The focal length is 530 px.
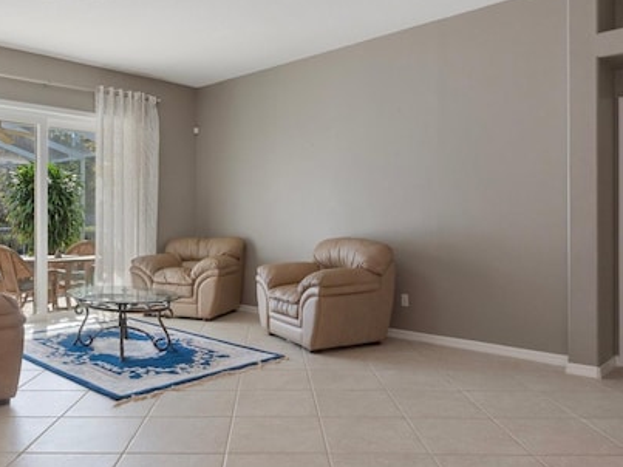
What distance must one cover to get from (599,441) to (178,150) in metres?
5.59

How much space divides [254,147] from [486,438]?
4445 mm

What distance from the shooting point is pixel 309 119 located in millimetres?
5842

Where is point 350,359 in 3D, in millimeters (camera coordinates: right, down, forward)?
(301, 1021, 4389)

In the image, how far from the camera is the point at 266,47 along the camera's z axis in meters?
5.41

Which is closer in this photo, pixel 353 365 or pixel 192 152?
pixel 353 365

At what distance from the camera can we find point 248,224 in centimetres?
655

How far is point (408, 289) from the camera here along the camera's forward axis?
5093mm

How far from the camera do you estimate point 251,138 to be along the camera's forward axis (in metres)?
6.47

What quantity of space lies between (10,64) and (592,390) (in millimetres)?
5928

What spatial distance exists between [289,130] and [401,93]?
146 cm

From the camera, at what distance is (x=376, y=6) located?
14.5 ft

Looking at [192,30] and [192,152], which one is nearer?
[192,30]

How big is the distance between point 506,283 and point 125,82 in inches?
190

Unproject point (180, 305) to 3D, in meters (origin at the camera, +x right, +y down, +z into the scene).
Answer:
(-1.49, 0.80, 5.85)

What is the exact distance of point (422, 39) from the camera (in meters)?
4.94

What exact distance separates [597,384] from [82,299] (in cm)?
387

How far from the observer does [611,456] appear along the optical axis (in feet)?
8.90

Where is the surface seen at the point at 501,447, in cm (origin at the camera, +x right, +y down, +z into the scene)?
(94, 106, 278)

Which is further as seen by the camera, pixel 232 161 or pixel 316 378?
pixel 232 161

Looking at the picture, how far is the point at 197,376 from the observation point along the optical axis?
3.72m

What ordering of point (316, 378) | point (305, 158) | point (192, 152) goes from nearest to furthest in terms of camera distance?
1. point (316, 378)
2. point (305, 158)
3. point (192, 152)

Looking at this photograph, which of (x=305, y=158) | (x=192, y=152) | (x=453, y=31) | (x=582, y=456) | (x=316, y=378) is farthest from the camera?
(x=192, y=152)
